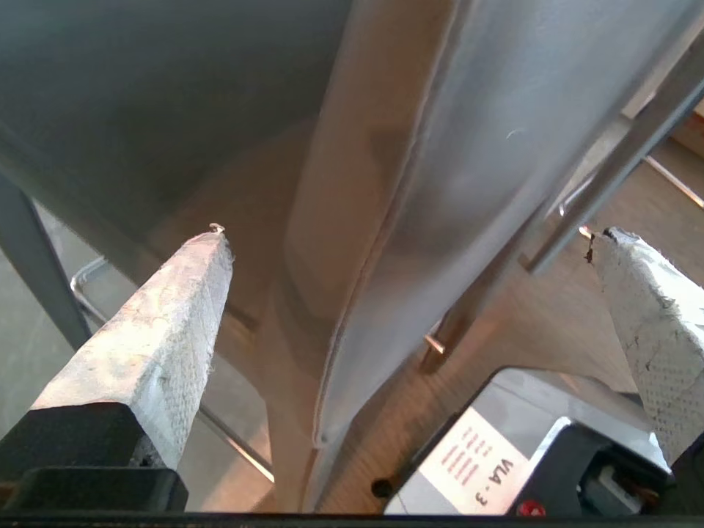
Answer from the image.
Measured from the camera, pixel <487, 326> is 92.9 cm away.
The distance from the camera to pixel <225, 496> is 66.9 cm.
Pixel <596, 339> lies at roughly 95.7 cm from the camera.
Pixel <15, 283> is at a depth of 81.2 cm.
